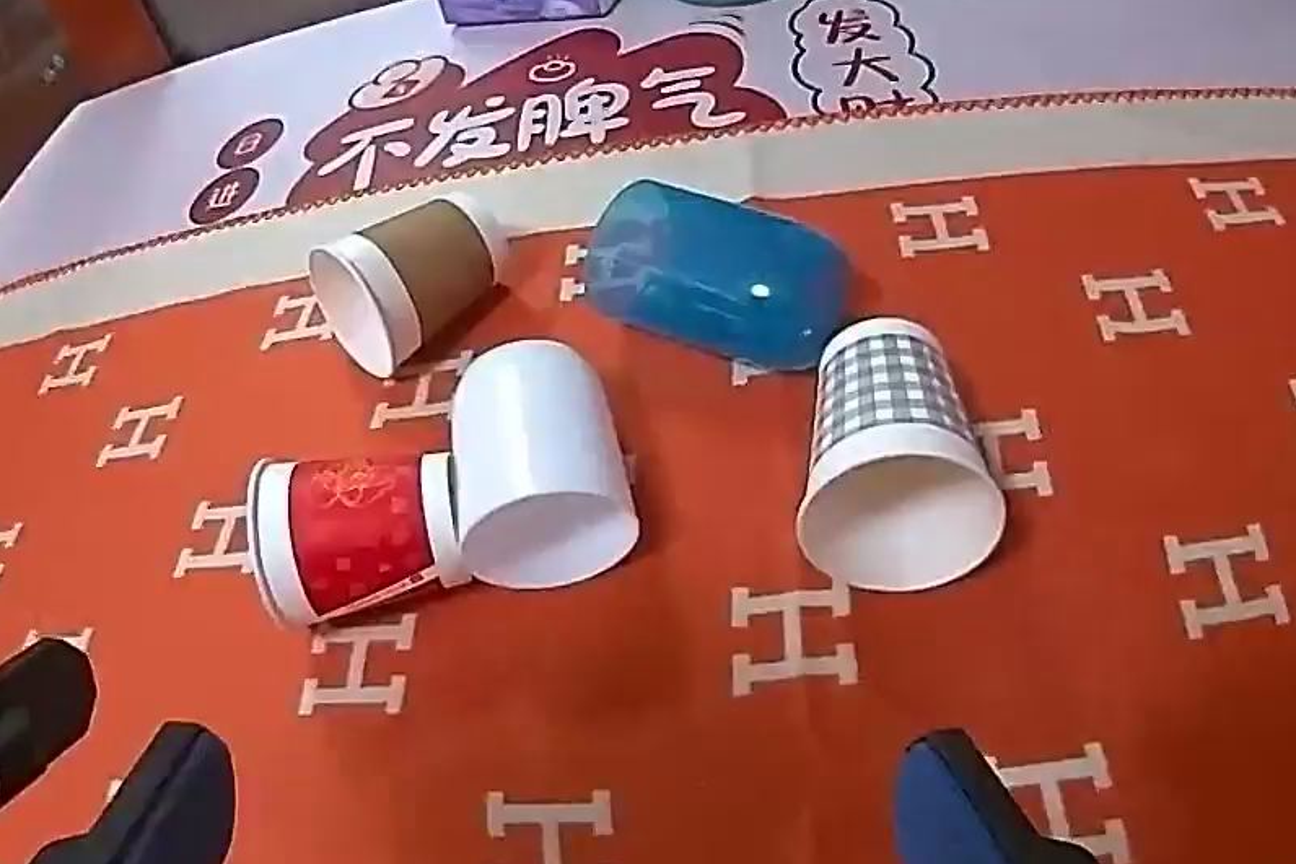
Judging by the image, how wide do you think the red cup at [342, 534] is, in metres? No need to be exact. around 0.08 metres
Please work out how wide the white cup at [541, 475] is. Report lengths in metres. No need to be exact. around 0.06 metres
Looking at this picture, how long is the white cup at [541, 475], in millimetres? around 103 millimetres
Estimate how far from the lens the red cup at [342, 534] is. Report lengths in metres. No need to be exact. around 0.38 metres
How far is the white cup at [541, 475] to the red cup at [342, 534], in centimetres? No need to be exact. around 8 centimetres
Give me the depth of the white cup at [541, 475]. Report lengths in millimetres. around 370 millimetres
